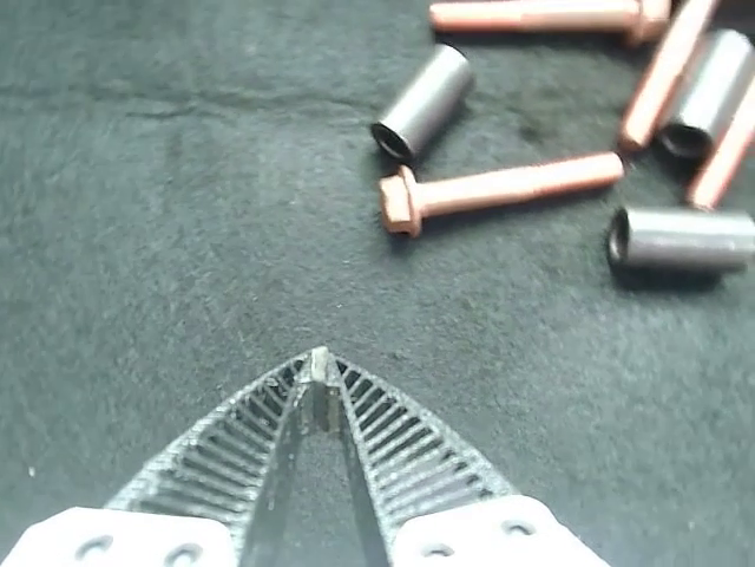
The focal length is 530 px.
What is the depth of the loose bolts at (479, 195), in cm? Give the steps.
True span ≈ 6.8 cm
Edge pixels: (381, 203), (601, 186)
Apparent span = sqrt((601 - 381)^2 + (203 - 186)^2) = 221 px
Distance from the camera = focal length * true span / apparent span = 530 * 6.8 / 221 = 16.3 cm
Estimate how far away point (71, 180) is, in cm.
17.8
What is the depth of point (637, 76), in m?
0.173
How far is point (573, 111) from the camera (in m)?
0.172
